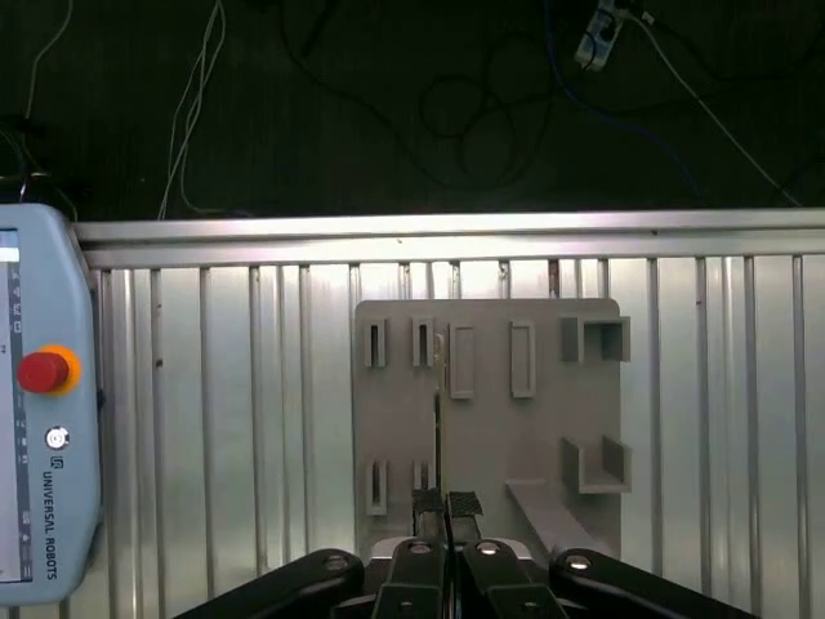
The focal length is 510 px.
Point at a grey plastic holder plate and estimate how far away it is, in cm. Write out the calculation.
Location: (531, 413)
Endpoints: (355, 428), (619, 426)
Size in the image = √((619 − 355)² + (428 − 426)²) = 264 px
Physical size ≈ 20.8 cm
Distance from the camera = focal length × physical size / size in the image = 510 × 20.8 / 264 = 40.2 cm
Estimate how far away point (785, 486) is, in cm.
40.7
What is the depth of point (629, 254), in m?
0.41
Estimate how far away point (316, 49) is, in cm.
123.1
